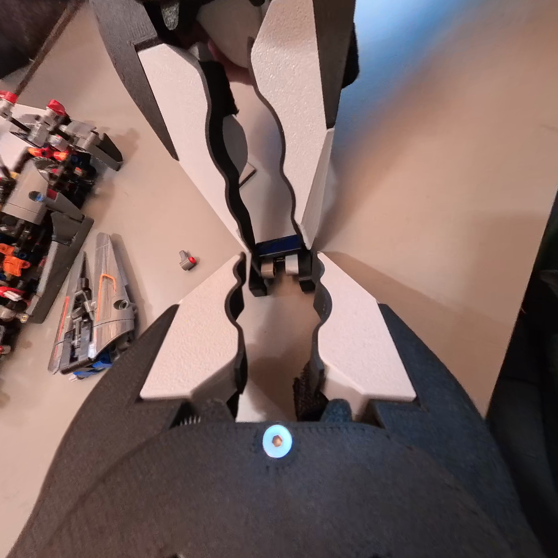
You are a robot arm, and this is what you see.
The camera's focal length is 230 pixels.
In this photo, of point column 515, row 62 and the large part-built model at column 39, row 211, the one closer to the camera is point column 515, row 62.
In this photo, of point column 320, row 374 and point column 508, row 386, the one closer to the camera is point column 320, row 374.
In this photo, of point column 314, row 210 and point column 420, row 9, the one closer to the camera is point column 314, row 210.
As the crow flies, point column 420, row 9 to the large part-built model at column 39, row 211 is 33.3 cm.
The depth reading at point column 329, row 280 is 10.6 cm.
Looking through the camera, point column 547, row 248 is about 12.4 cm away.
